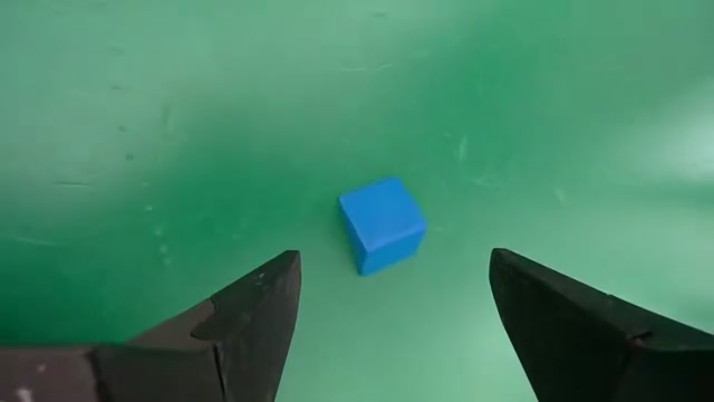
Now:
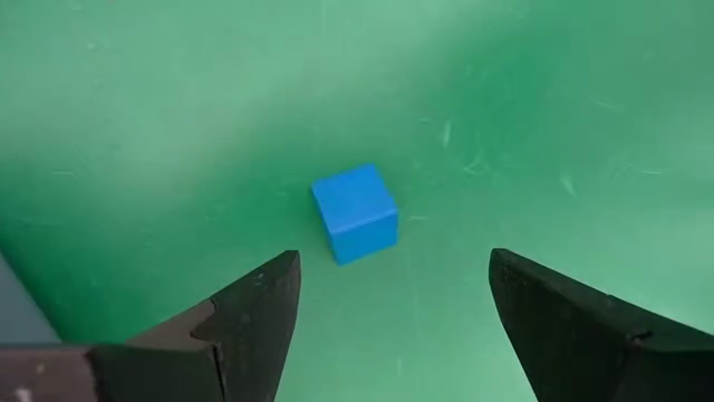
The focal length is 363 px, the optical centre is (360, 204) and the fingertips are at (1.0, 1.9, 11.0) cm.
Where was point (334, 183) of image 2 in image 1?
[362, 196]
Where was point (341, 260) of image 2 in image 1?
[366, 270]
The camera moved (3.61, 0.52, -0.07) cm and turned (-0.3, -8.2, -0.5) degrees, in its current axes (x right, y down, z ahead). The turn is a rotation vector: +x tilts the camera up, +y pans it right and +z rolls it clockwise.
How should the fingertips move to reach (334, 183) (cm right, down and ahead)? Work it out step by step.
In image 1: (362, 196)
Lens distortion: small
Corrected for the turn = (362, 196) rotated by (0.3, 8.2, 0.5) degrees = (414, 194)
Disparity in x = 414 - 334 = 80 px
Pixels from centre = 414 - 360 = 54 px
Depth = (focal length * move right - pixels from centre * move ahead) / disparity = (363 * 3.61 - 54 * (-0.07)) / 80 = (1310.43 - (-3.78)) / 80 = 1314.21 / 80 = 16.4 cm
Right of the camera = (x - centre x) * depth / focal length = (334 - 360) * 16.4 / 363 = -1.2 cm
Down from the camera = (y - centre y) * depth / focal length = (183 - 204) * 16.4 / 363 = -0.9 cm
Offset = (right, down, depth) - fingertips = (-1.2, -0.9, 16.4) - (1.0, 1.9, 11.0) = (-2.2, -2.8, 5.4) cm
Would the fingertips close on that exact spot? no
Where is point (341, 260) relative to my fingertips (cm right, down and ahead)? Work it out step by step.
In image 1: (366, 270)
Lens distortion: small
Corrected for the turn = (366, 270) rotated by (0.3, 8.2, 0.5) degrees = (418, 269)
Disparity in x = 418 - 341 = 77 px
Pixels from centre = 418 - 360 = 58 px
Depth = (focal length * move right - pixels from centre * move ahead) / disparity = (363 * 3.61 - 58 * (-0.07)) / 77 = (1310.43 - (-4.06)) / 77 = 1314.49 / 77 = 17.1 cm
Right of the camera = (x - centre x) * depth / focal length = (341 - 360) * 17.1 / 363 = -0.9 cm
Down from the camera = (y - centre y) * depth / focal length = (260 - 204) * 17.1 / 363 = 2.6 cm
Offset = (right, down, depth) - fingertips = (-0.9, 2.6, 17.1) - (1.0, 1.9, 11.0) = (-1.9, 0.7, 6.1) cm
Would the fingertips close on that exact spot? no
